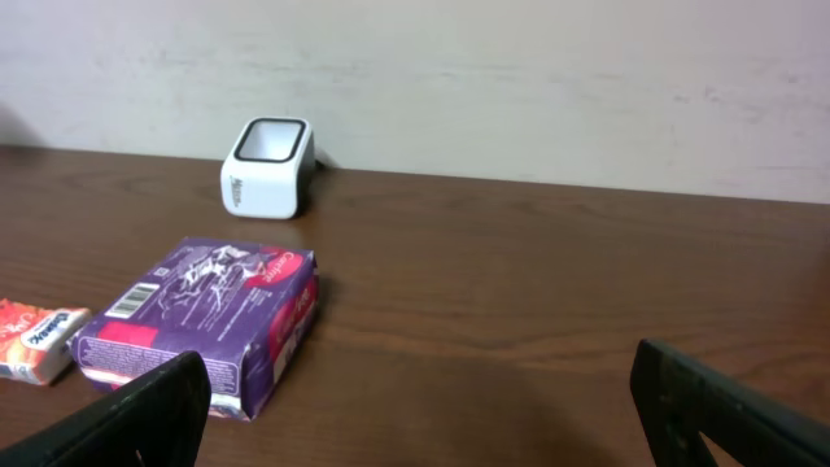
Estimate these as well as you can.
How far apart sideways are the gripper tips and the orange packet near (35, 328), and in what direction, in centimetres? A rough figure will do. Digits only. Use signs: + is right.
-26
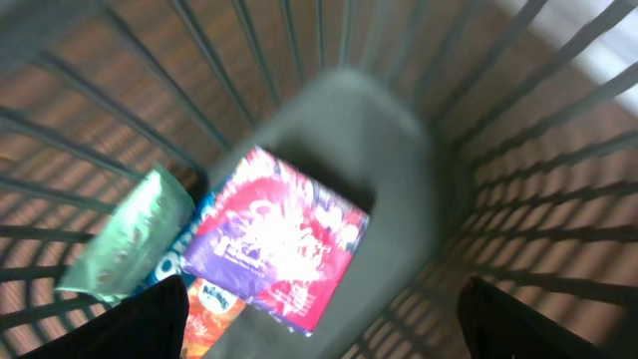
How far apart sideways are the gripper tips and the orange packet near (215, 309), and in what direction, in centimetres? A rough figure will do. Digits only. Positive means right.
-10
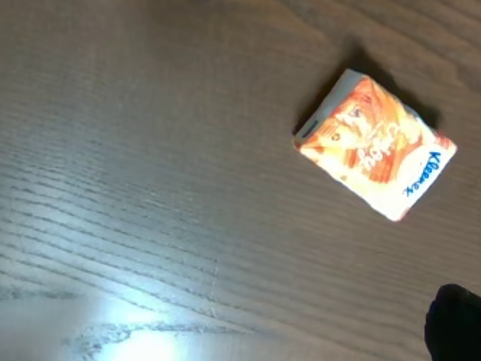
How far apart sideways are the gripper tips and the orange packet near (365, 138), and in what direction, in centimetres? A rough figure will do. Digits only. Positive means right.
+9
